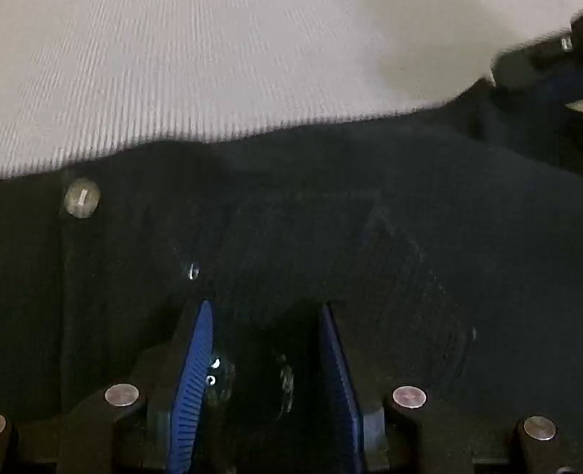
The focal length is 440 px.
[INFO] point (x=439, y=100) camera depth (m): 0.205
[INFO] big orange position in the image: not in the image
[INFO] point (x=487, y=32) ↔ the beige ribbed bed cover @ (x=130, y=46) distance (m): 0.216
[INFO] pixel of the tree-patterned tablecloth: can't see any tree-patterned tablecloth
